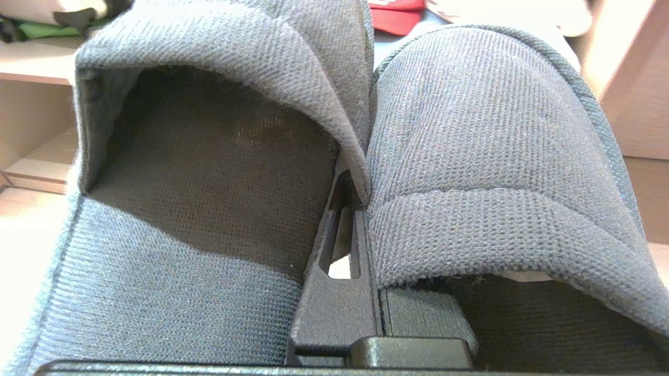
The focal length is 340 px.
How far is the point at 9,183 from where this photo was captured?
112.7 cm

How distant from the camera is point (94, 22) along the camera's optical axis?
886 millimetres

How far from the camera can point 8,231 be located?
1009 mm

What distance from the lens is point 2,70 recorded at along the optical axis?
0.815m

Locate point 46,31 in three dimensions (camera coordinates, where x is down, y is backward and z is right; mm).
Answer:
(-453, -940, -812)

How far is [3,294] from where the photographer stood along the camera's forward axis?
867mm

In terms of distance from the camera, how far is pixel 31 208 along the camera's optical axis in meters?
1.070

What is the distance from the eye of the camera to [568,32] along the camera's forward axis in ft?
2.171

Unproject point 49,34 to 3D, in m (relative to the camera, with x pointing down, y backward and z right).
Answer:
(-0.445, -0.942, -0.806)

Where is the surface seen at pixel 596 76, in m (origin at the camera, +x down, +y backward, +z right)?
(-0.204, -0.592, 0.453)

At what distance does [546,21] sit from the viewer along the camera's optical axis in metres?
0.619

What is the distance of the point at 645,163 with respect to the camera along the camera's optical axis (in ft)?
3.765
